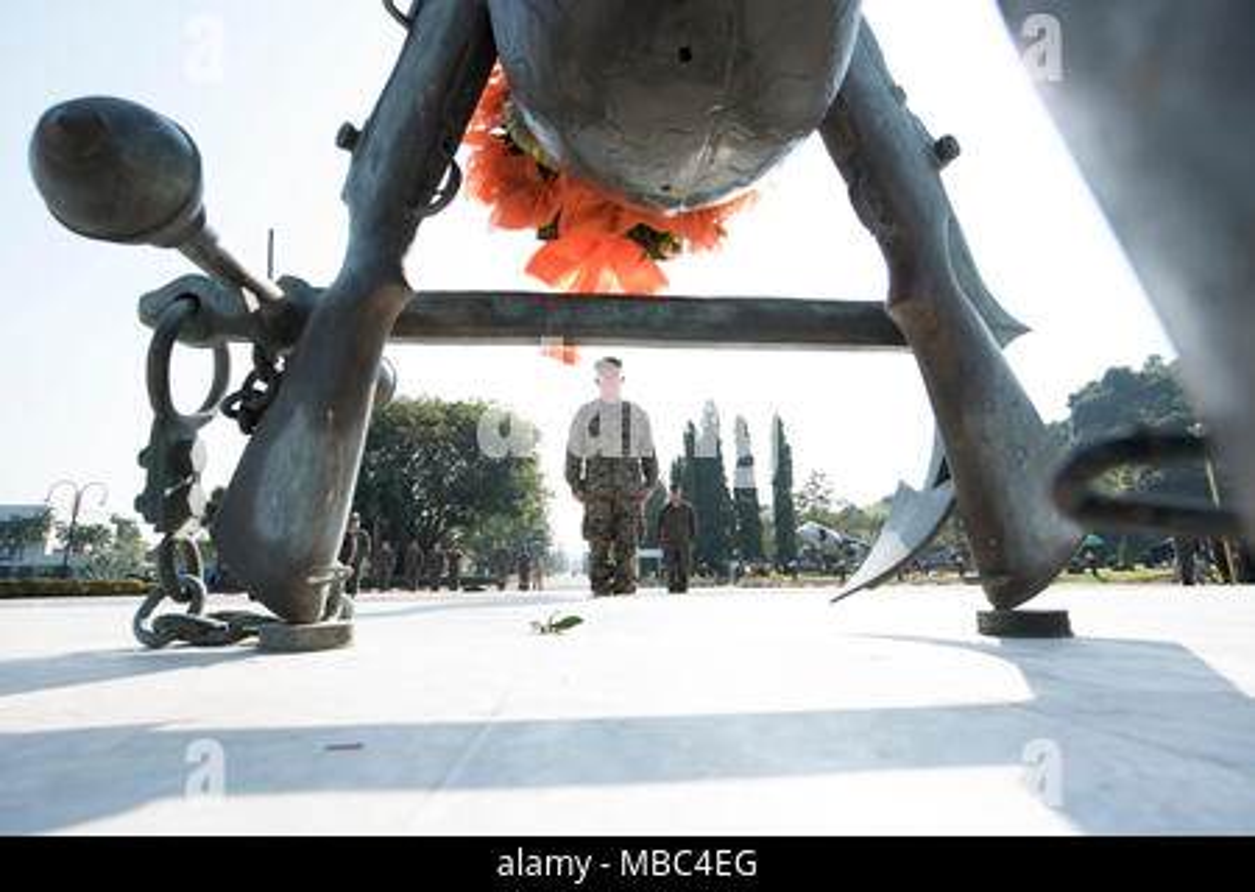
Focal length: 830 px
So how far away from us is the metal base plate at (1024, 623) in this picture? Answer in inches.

42.9 inches

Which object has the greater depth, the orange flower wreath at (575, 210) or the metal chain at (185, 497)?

the orange flower wreath

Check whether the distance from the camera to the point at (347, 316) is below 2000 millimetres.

yep

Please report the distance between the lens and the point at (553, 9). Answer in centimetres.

73.7 centimetres

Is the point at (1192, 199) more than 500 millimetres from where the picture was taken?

nope

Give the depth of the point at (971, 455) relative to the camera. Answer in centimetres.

107.8 centimetres

